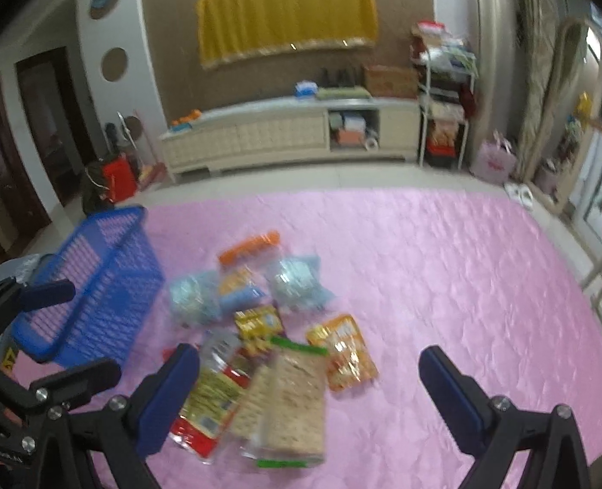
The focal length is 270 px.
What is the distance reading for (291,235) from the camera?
0.45 metres

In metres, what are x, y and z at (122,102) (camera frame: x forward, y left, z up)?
(1.560, 1.458, 1.211)

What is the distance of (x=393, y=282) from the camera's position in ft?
1.14

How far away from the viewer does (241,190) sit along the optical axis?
4.972ft

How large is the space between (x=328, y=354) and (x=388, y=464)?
0.14 meters

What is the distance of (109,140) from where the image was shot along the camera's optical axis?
65.41 inches

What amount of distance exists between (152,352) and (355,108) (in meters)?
1.58

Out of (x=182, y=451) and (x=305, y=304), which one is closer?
(x=182, y=451)

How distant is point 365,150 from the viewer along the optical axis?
1.59 meters

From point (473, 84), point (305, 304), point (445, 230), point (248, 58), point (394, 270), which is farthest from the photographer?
point (248, 58)

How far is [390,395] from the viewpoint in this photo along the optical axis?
0.23 metres

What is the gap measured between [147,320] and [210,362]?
0.519 feet

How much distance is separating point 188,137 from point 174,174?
323mm

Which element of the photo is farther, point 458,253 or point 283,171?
point 283,171

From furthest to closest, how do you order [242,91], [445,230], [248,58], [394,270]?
1. [242,91]
2. [248,58]
3. [445,230]
4. [394,270]

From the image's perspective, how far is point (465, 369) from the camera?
0.764 ft

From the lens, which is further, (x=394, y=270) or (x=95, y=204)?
(x=95, y=204)

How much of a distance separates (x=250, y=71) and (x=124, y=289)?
1751 millimetres

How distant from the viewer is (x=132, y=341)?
29.9 centimetres

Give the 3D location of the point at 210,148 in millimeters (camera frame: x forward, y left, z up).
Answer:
(1595, 599, 646)

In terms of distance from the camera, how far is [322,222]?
1.519ft

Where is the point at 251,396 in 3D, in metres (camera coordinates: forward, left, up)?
(0.219, 0.049, -0.144)
